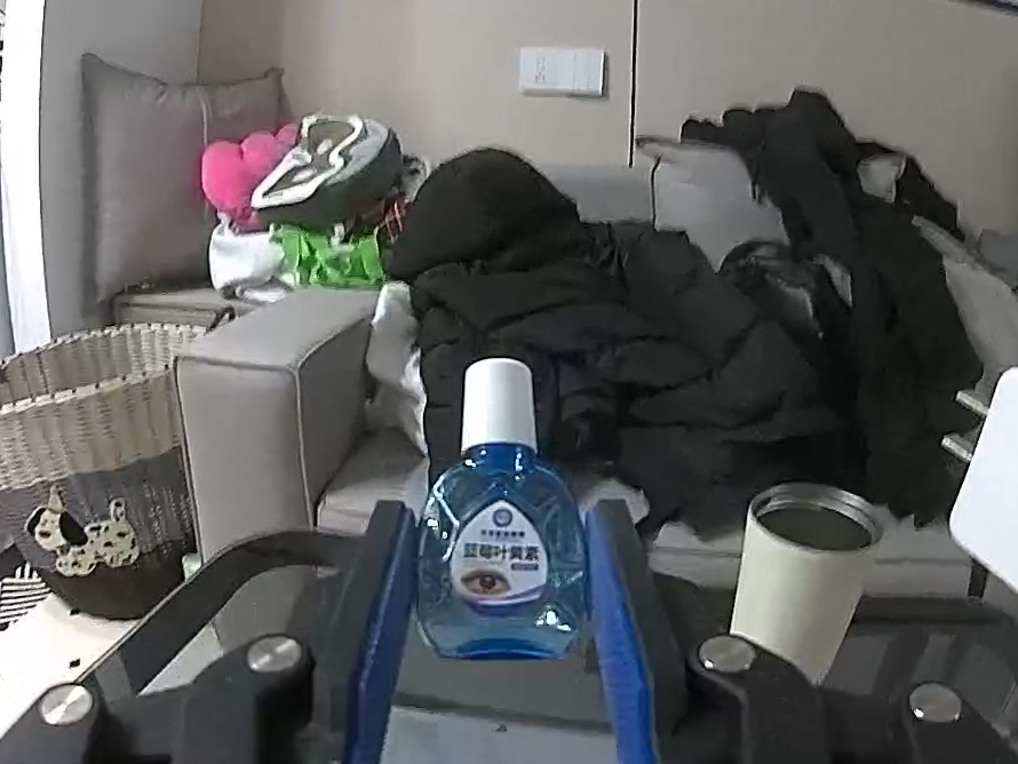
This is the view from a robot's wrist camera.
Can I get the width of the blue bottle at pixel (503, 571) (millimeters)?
26 millimeters
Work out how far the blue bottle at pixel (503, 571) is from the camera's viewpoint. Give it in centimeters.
11.0 centimeters
